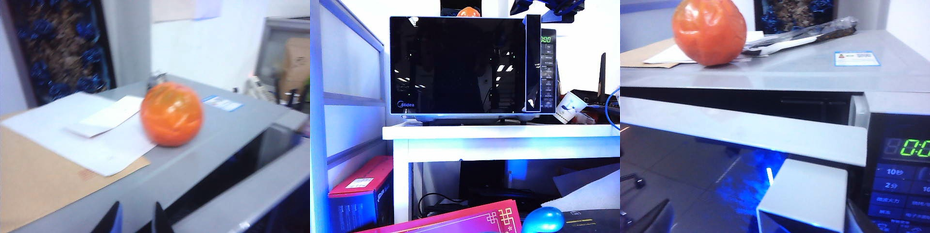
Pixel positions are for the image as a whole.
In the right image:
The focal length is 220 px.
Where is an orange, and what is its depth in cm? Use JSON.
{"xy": [709, 31], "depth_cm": 21.7}
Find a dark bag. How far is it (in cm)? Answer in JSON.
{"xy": [804, 34], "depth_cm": 35.3}
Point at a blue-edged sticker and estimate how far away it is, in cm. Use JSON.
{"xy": [856, 58], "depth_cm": 26.8}
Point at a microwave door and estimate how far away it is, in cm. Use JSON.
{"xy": [741, 128], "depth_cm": 14.5}
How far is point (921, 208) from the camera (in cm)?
18.0
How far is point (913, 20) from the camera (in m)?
0.456
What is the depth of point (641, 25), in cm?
56.2
